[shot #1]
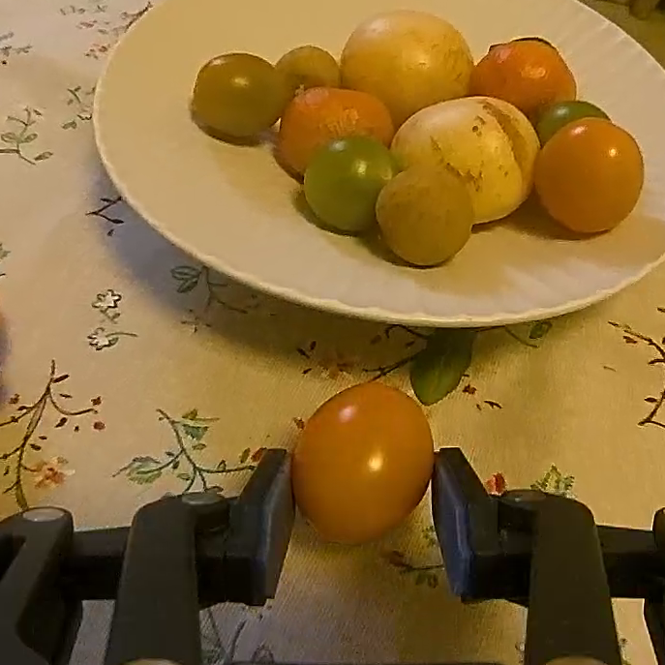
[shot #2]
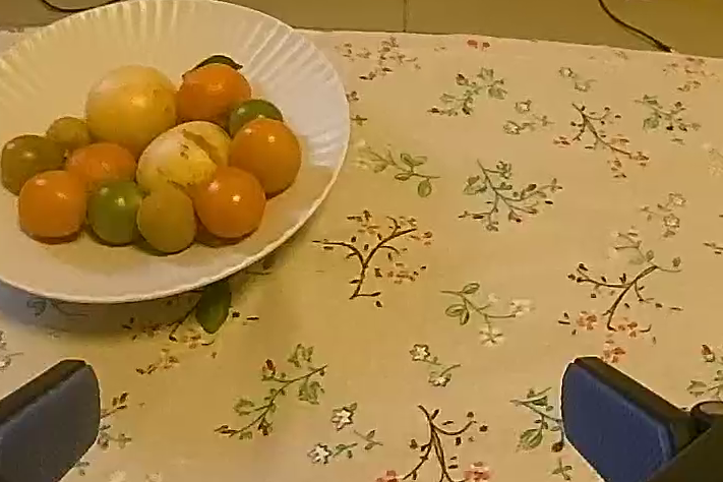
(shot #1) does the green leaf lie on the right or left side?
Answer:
right
